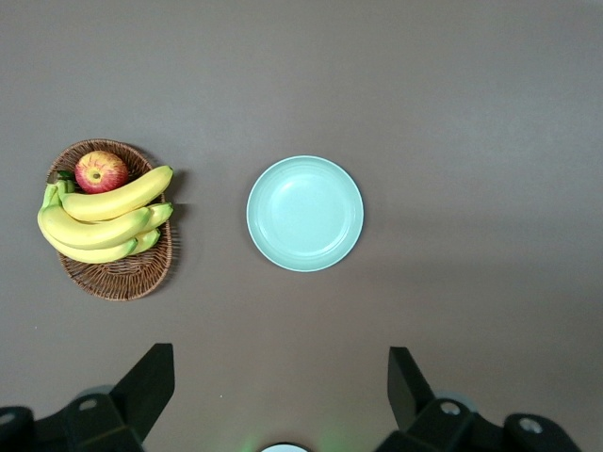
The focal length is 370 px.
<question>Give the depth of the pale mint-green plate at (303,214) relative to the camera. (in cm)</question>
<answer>Roughly 64.1 centimetres from the viewpoint.</answer>
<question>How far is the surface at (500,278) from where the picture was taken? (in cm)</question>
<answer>It's roughly 66.2 centimetres from the lens.</answer>
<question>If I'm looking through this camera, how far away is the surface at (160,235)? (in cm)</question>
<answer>The surface at (160,235) sits about 63.6 centimetres away.</answer>
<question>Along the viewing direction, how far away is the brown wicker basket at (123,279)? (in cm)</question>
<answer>The camera is 65.7 centimetres from the brown wicker basket at (123,279).</answer>
